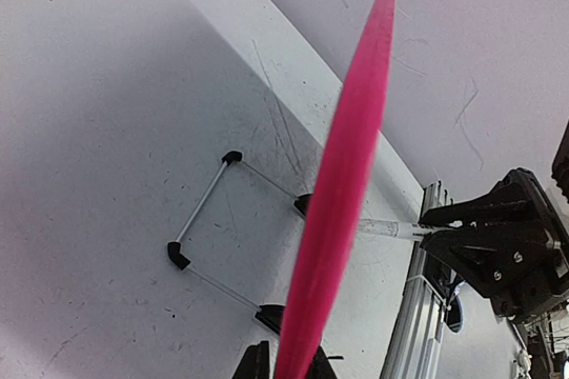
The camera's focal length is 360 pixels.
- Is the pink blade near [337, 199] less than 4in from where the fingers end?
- yep
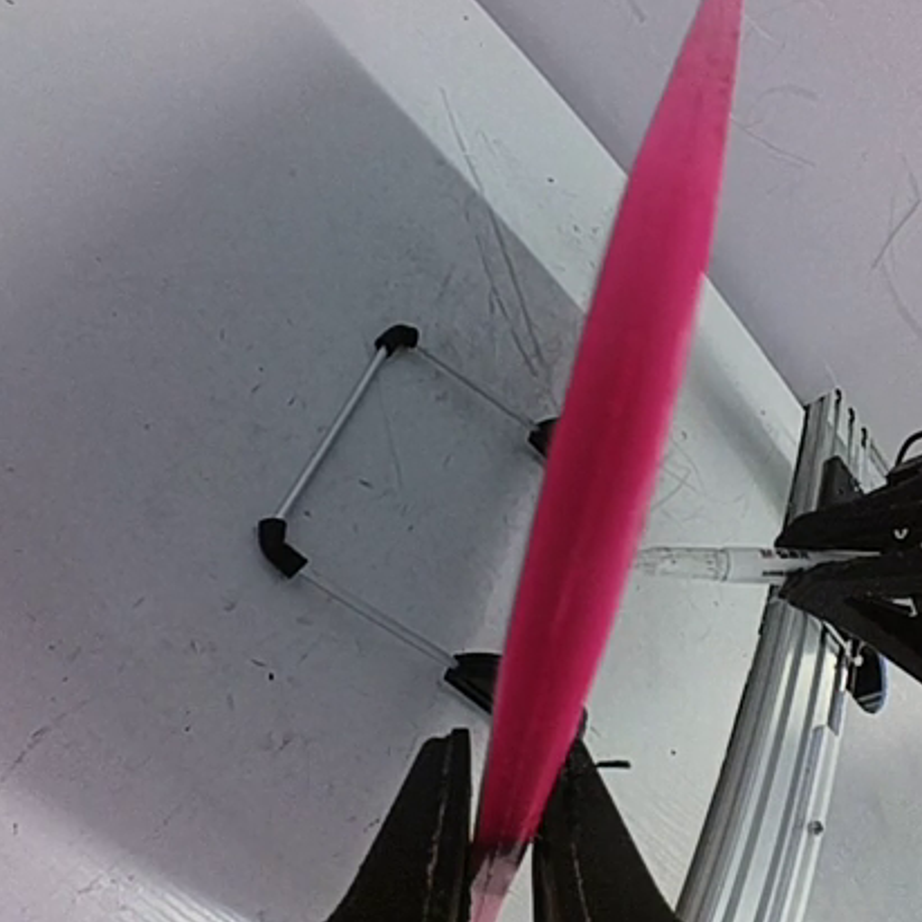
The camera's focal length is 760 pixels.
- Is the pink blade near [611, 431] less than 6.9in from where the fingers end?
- yep
